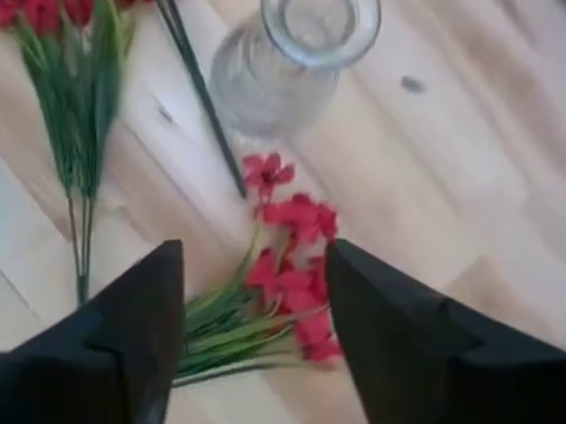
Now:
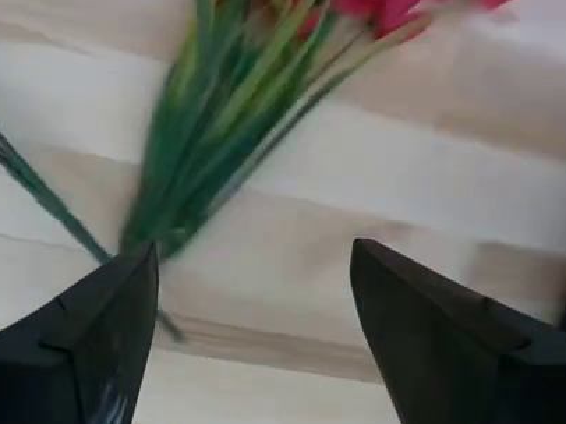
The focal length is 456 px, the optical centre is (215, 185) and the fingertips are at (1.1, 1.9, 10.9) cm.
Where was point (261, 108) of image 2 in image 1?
[224, 353]
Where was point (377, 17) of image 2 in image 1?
[309, 348]
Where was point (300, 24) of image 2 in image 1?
[271, 327]
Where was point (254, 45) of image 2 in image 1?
[241, 319]
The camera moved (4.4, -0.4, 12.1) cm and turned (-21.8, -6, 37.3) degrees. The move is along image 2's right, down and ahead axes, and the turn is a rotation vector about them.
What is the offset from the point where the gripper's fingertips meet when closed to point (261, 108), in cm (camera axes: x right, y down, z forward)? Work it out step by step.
In image 1: (224, 353)
Lens distortion: small
Corrected for the turn = (224, 353) rotated by (21.8, 6, -37.3) degrees = (310, 132)
Shift in x = 310 - 261 = 49 px
Pixels from centre = 310 - 215 = 95 px
Depth = (focal length * move right - pixels from centre * move ahead) / shift = (456 * 4.4 - 95 * 12.1) / 49 = (2006.4 - 1149.5) / 49 = 856.9 / 49 = 17.5 cm
Right of the camera = (x - centre x) * depth / focal length = (261 - 215) * 17.5 / 456 = 1.8 cm
Down from the camera = (y - centre y) * depth / focal length = (108 - 185) * 17.5 / 456 = -3.0 cm
Offset = (right, down, depth) - fingertips = (1.8, -3.0, 17.5) - (1.1, 1.9, 10.9) = (0.7, -4.9, 6.6) cm
Between the fingers? no
